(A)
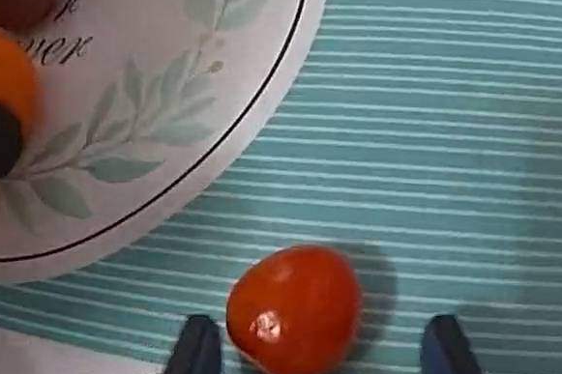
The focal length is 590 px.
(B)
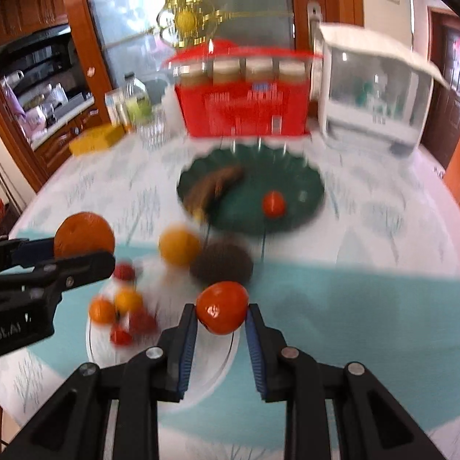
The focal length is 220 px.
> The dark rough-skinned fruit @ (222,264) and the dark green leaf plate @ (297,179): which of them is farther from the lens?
the dark green leaf plate
